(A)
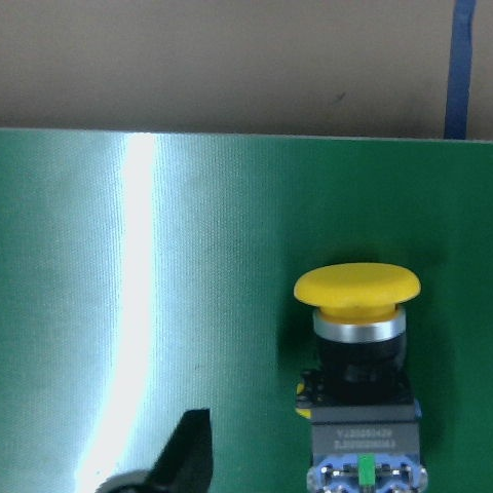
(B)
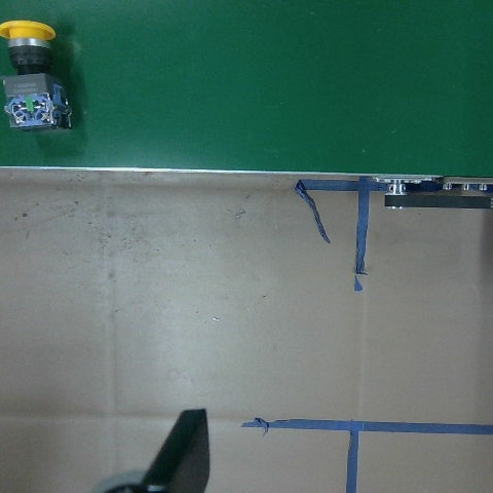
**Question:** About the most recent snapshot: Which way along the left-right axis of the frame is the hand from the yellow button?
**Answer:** right

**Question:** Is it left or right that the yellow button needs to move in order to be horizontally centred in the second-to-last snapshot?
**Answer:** left

